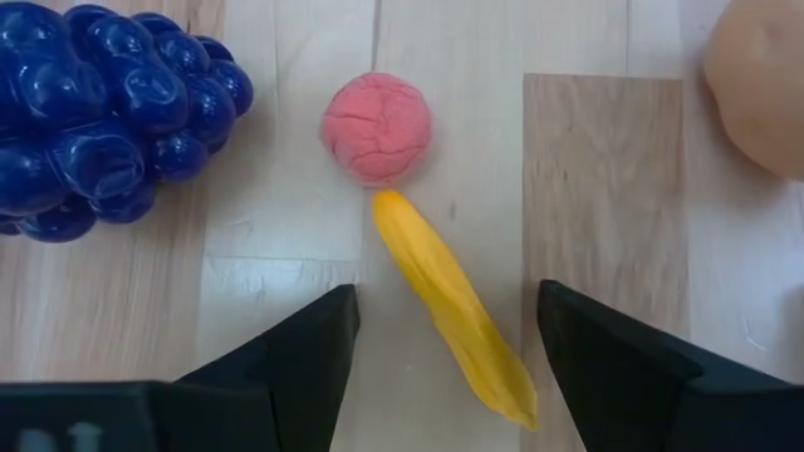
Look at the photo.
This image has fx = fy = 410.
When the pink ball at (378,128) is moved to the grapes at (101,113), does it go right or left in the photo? Left
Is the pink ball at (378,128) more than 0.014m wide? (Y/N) Y
